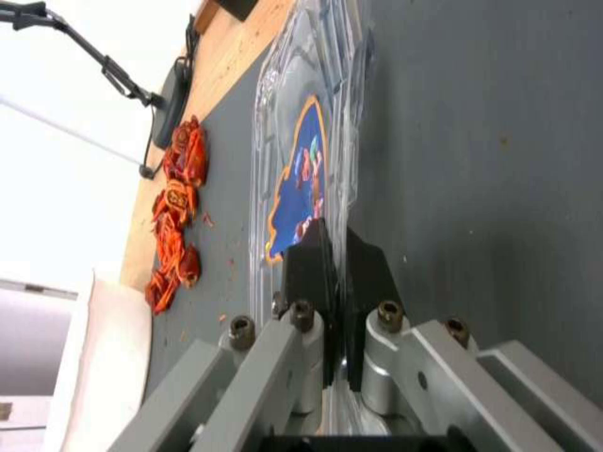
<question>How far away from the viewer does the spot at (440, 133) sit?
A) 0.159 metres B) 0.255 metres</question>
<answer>A</answer>
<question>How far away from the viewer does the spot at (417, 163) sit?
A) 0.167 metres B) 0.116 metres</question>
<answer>A</answer>
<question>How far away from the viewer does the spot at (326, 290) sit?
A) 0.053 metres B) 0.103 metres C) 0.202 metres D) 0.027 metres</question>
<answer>B</answer>
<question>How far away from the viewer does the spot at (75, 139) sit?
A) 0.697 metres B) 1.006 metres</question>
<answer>B</answer>
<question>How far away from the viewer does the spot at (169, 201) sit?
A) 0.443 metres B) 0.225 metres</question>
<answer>A</answer>
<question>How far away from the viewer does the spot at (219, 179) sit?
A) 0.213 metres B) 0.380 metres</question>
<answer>B</answer>
